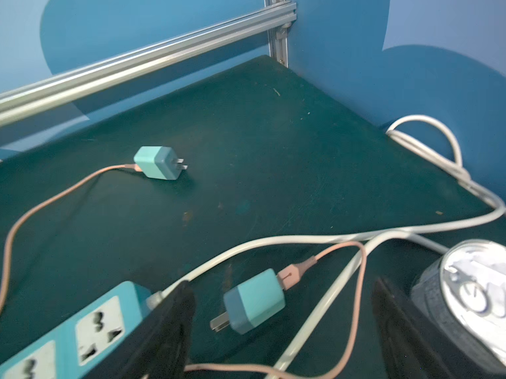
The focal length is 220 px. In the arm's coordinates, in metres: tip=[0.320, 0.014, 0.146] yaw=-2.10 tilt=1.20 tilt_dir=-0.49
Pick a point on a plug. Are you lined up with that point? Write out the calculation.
Plug: pixel (157, 161)
Going straight down, the gripper lands at: (293, 340)
Error right in the image ≈ -0.170 m
Error up in the image ≈ 0.176 m
Image right, in the arm's axes = (cos(yaw), sin(yaw)) = (cos(-2.10), sin(-2.10)) = (-0.505, -0.863)
Image up, in the arm's axes = (-sin(yaw), cos(yaw)) = (0.863, -0.505)
Move = error right × image right + error up × image up = -0.170 × (-0.505, -0.863) + 0.176 × (0.863, -0.505) = (0.238, 0.058) m
New position = tip + move = (0.320, 0.014) + (0.238, 0.058) = (0.558, 0.072) m
Length of the move = √(0.238² + 0.058²) = 0.245 m
Lined up (within 0.02 m)? 0.245 ≥ 0.02, so no
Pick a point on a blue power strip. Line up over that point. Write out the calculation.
Blue power strip: pixel (71, 349)
Going straight down, the gripper lands at: (293, 340)
Error right in the image ≈ -0.176 m
Error up in the image ≈ -0.008 m
Image right, in the arm's axes = (cos(yaw), sin(yaw)) = (cos(-2.10), sin(-2.10)) = (-0.505, -0.863)
Image up, in the arm's axes = (-sin(yaw), cos(yaw)) = (0.863, -0.505)
Move = error right × image right + error up × image up = -0.176 × (-0.505, -0.863) + (-0.008) × (0.863, -0.505) = (0.082, 0.156) m
New position = tip + move = (0.320, 0.014) + (0.082, 0.156) = (0.402, 0.170) m
Length of the move = √(0.082² + 0.156²) = 0.176 m
Lined up before the move (within 0.02 m)? 0.176 ≥ 0.02, so no
